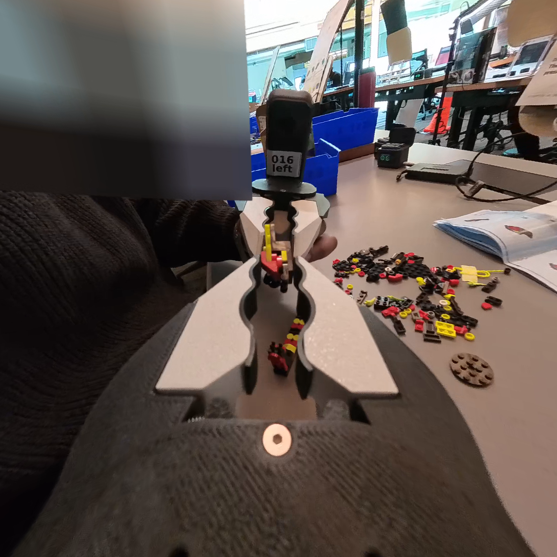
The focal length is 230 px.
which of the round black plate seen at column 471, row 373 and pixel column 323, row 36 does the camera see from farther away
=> Pixel column 323, row 36
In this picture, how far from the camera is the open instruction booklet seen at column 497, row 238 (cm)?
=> Approximately 31.6 cm
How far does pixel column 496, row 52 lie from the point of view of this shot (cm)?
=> Approximately 158.4 cm
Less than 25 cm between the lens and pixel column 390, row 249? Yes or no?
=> No
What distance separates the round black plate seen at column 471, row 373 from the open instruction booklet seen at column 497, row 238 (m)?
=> Approximately 0.213 m
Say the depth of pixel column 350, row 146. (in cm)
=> Approximately 83.6 cm
